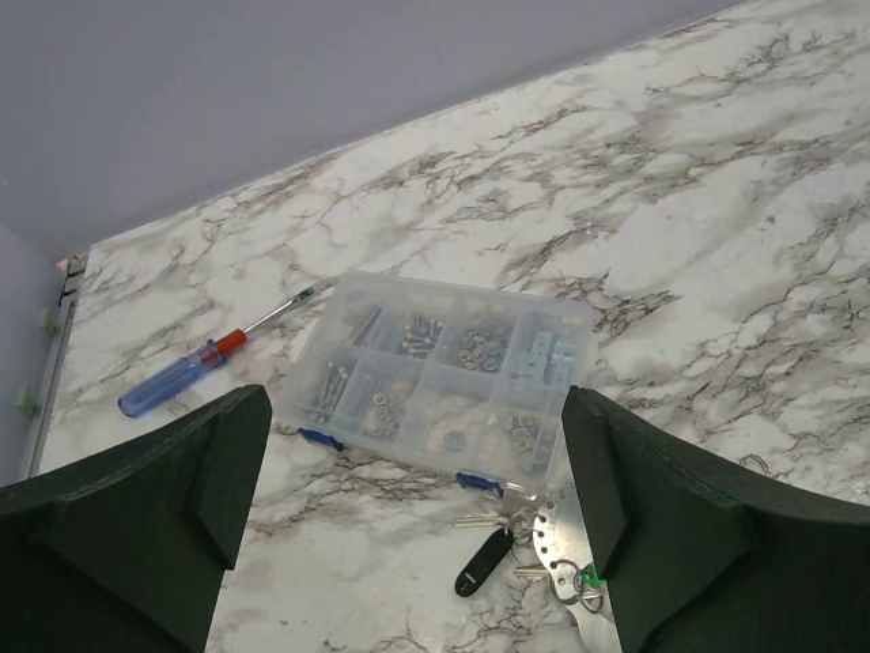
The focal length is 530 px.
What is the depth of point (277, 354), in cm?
46.1
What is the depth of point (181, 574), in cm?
9.9
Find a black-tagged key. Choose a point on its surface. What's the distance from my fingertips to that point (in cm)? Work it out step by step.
Where the fingertips would meet: at (415, 400), depth ≈ 14.9 cm
Black-tagged key: at (499, 543), depth ≈ 32.9 cm
Forward = object depth - fingertip depth = 32.9 - 14.9 = 18.0 cm
Right of the fingertips ≈ 4.4 cm
Down from the fingertips ≈ 11.1 cm
Straight-line distance = √(forward² + right² + down²) = √(18.0² + 4.4² + 11.1²) = 21.6 cm
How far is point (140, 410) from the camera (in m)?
0.45
